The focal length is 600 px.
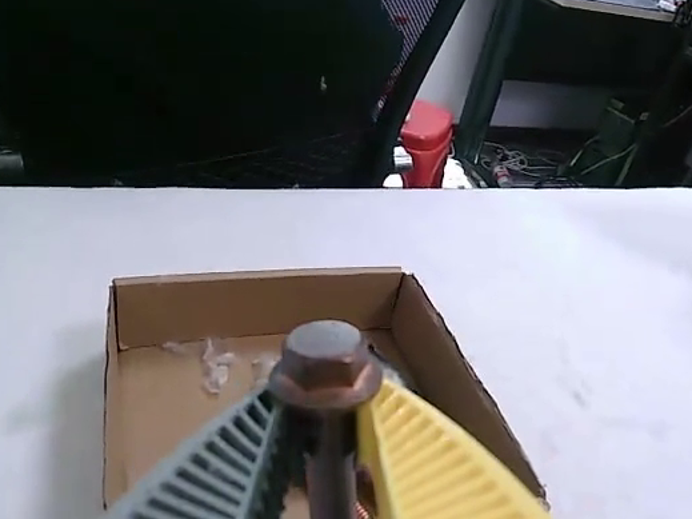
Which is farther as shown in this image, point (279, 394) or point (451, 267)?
point (451, 267)

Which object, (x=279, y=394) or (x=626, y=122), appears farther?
(x=626, y=122)

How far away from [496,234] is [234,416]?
1.206ft

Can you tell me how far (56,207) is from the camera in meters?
0.399

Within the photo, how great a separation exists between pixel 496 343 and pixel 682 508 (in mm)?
120

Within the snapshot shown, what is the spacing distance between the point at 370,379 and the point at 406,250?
0.994 ft

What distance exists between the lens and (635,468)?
0.292 metres

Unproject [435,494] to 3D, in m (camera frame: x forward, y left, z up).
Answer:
(0.092, -0.014, -0.036)

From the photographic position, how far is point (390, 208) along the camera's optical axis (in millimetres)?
459

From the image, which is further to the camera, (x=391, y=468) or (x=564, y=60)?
(x=564, y=60)

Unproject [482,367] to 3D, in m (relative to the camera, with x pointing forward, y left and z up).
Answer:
(0.333, -0.075, -0.060)

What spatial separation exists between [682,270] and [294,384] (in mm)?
420

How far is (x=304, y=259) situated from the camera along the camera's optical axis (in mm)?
391

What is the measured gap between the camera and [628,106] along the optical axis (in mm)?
1791

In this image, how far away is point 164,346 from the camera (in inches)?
12.02

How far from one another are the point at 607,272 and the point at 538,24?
1600 millimetres

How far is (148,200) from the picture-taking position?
16.70 inches

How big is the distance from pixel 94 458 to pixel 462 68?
6.169 feet

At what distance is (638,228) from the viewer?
0.484 m

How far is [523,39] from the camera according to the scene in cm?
183.4

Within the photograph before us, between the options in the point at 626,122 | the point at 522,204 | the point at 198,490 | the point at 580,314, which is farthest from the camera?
the point at 626,122

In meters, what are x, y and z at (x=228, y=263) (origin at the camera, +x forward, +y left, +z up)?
(0.377, 0.073, -0.003)

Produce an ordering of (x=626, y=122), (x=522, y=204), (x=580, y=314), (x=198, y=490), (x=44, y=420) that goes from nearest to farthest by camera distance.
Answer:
(x=198, y=490), (x=44, y=420), (x=580, y=314), (x=522, y=204), (x=626, y=122)
